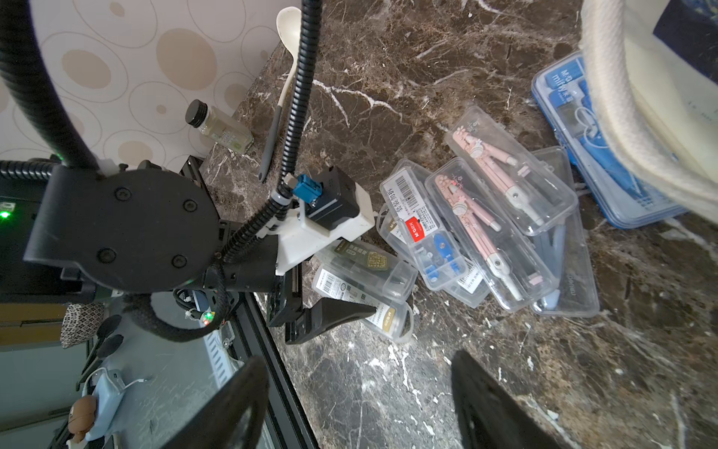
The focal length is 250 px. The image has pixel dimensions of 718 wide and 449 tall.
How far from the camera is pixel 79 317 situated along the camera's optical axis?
23.29 inches

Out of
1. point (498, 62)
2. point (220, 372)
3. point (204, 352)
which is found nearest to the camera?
point (498, 62)

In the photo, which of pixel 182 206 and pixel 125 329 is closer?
pixel 182 206

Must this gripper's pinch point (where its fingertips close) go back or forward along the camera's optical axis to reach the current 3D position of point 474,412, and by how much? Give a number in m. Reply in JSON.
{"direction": "back", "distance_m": 0.019}

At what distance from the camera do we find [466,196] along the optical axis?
0.796 ft

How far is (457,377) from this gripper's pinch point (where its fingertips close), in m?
0.04

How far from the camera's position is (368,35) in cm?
40.0

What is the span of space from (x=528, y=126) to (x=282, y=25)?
439 millimetres

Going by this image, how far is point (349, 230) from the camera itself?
189 millimetres

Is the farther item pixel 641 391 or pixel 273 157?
pixel 273 157

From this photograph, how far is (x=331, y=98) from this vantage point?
412 millimetres

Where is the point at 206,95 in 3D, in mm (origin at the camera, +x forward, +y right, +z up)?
(562, -340, 267)

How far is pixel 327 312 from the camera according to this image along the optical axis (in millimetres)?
209

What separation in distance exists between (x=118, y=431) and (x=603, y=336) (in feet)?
2.68

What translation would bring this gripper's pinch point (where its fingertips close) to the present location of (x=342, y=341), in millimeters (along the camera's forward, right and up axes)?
(216, -19, -87)

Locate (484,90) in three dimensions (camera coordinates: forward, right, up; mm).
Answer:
(288, 146, 142)

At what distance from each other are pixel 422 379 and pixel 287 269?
0.579ft

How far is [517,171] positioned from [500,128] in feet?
0.15

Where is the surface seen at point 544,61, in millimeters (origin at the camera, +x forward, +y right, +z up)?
(262, 196, 158)

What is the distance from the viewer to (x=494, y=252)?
0.722 feet

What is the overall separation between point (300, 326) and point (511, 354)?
192 mm

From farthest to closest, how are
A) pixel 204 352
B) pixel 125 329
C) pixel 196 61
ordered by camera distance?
pixel 125 329 > pixel 196 61 > pixel 204 352

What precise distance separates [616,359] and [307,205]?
259mm

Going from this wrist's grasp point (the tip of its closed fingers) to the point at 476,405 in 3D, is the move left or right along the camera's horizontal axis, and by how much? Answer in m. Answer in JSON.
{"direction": "right", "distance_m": 0.035}

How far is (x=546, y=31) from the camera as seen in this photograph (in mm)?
267

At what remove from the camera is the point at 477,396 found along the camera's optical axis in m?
0.07

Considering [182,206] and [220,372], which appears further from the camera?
[220,372]
